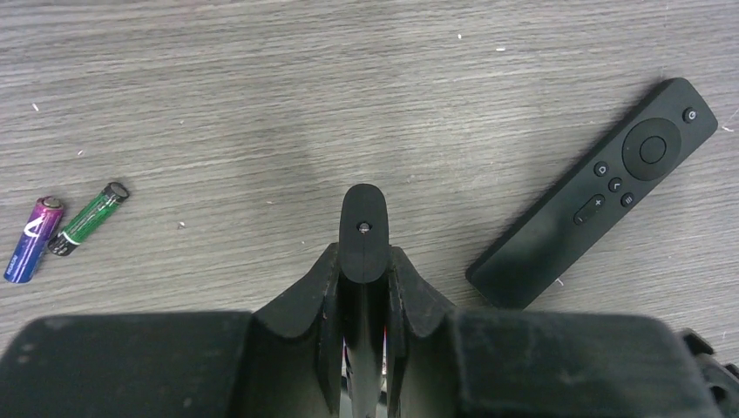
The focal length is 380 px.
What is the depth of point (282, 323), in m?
0.075
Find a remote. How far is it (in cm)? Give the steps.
Location: (670, 124)
Edges: (483, 296), (699, 96)
Span in the image = √((699 - 483)² + (296 - 96)²) = 294 px
True span ≈ 15.0 cm
Depth = focal length × true span / span in the image = 380 × 15.0 / 294 = 19.4 cm
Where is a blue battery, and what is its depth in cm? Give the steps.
Location: (47, 212)
Edges: (13, 282), (54, 197)
Span in the image = √((54 - 13)² + (282 - 197)²) = 94 px
True span ≈ 4.5 cm
Depth = focal length × true span / span in the image = 380 × 4.5 / 94 = 18.2 cm
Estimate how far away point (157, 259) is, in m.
0.191
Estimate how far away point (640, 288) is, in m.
0.233
